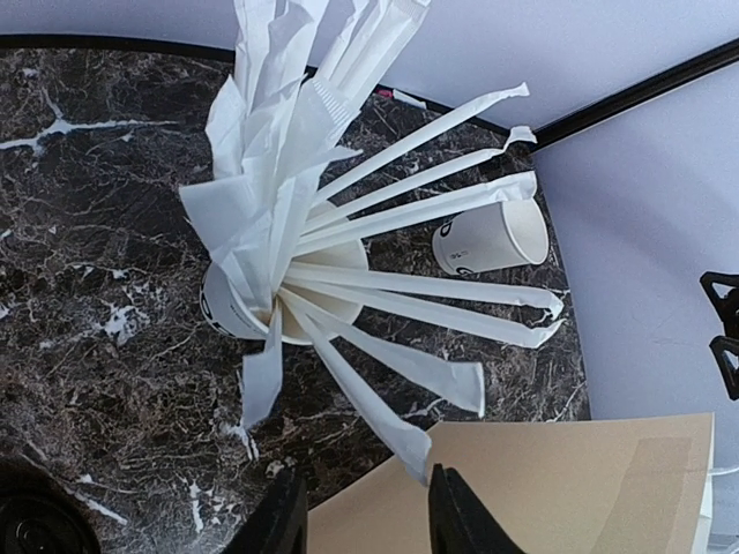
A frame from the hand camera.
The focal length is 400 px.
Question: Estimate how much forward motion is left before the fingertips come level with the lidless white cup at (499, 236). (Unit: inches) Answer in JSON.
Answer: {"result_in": 11.4}

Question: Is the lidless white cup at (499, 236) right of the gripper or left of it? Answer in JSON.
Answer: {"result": "right"}

